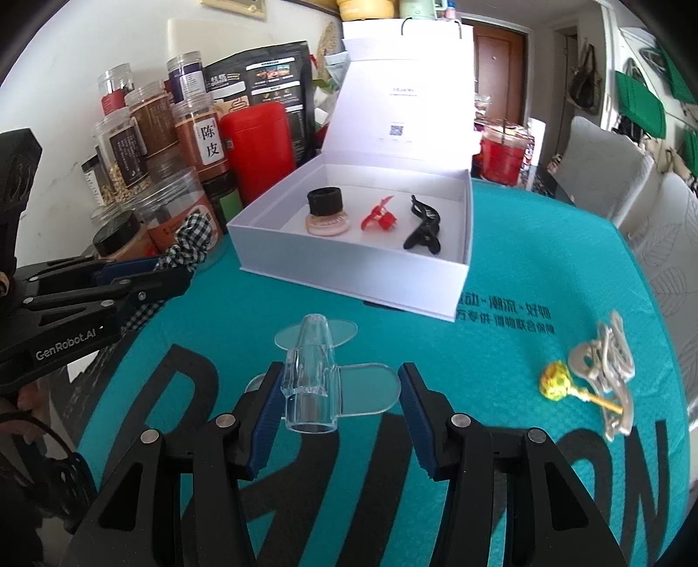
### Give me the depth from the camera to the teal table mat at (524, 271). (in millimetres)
244

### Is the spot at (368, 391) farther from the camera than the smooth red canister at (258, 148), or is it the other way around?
smooth red canister at (258, 148)

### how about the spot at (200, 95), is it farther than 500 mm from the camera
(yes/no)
no

